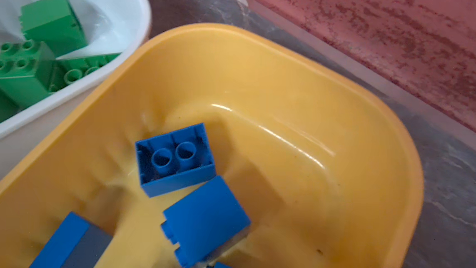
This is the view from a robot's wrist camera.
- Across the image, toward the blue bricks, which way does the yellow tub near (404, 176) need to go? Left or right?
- left
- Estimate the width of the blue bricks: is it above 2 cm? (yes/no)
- yes
